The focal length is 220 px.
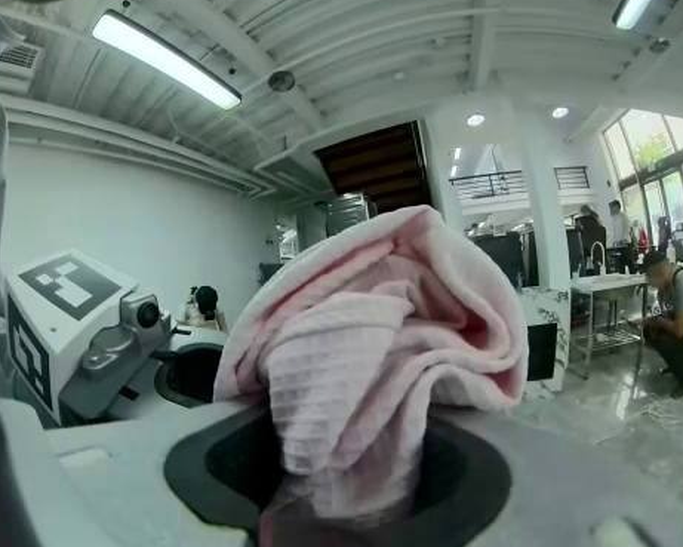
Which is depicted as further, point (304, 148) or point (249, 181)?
point (249, 181)

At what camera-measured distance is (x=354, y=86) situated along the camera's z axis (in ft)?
5.994

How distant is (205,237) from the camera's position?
2575 millimetres

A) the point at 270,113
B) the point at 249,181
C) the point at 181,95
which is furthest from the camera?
the point at 249,181

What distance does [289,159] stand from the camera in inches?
103.14

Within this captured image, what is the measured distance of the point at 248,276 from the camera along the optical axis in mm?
3173

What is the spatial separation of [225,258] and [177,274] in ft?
2.434

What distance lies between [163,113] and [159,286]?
1.787 m

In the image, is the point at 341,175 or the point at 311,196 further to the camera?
the point at 311,196

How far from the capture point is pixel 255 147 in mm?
2607

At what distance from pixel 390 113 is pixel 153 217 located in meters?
2.695

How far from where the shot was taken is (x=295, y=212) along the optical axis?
14.186ft

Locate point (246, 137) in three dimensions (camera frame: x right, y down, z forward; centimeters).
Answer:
(-113.5, -165.4, 235.9)

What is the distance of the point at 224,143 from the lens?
2363 millimetres

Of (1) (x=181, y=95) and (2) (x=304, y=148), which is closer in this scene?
(1) (x=181, y=95)

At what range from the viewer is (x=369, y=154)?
8.867 ft

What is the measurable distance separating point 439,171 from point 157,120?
2967 millimetres

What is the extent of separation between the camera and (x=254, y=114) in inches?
79.23

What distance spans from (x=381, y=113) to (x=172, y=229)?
256.7cm

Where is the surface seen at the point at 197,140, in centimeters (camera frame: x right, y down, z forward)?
(-166.7, -157.3, 213.8)

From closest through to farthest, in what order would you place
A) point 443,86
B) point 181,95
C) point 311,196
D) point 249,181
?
point 181,95 → point 443,86 → point 249,181 → point 311,196

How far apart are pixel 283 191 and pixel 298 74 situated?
7.484ft

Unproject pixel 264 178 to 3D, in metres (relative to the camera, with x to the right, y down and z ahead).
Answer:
(-1.120, -1.393, 3.052)
